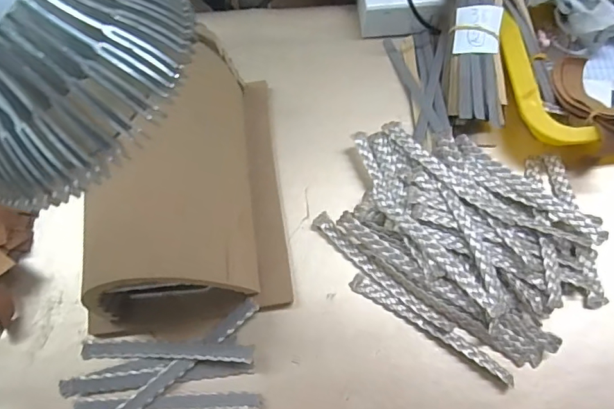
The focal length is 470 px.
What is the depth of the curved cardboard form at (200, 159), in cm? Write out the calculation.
Opposite edges: (198, 23), (198, 290)
Actual span ≈ 20.1 cm
Span in the image = 290 - 23 = 267 px
Distance from the camera = focal length × actual span / span in the image = 470 × 20.1 / 267 = 35.4 cm
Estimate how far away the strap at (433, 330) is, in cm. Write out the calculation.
Opposite edges: (353, 279), (513, 379)
Actual span ≈ 14.4 cm
Span in the image = √((513 - 353)² + (379 - 279)²) = 189 px
Distance from the camera = focal length × actual span / span in the image = 470 × 14.4 / 189 = 35.8 cm
